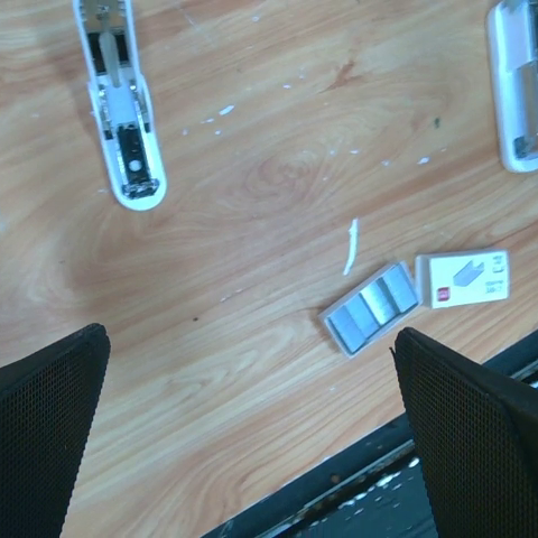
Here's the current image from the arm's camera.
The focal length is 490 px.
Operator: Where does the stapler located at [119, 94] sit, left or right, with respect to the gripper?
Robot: Left.
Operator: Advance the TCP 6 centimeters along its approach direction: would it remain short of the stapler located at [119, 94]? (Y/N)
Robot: Y.
